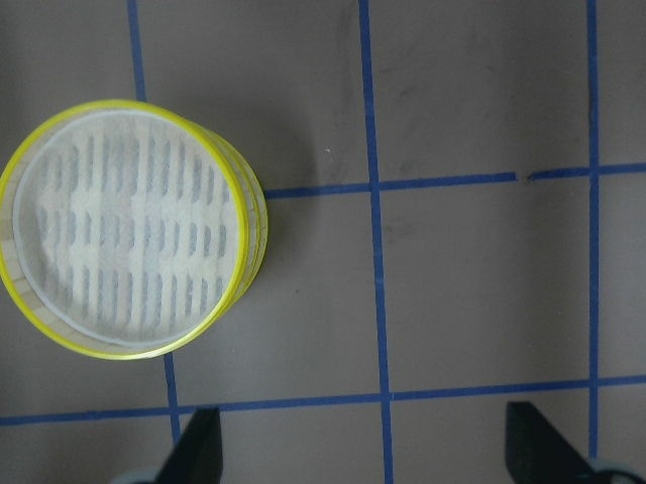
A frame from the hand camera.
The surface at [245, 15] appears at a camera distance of 486 mm.
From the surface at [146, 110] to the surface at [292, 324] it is 270 mm.
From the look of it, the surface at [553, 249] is 512 mm from the camera.
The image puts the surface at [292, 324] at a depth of 526 mm.
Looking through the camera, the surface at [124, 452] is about 547 mm away.
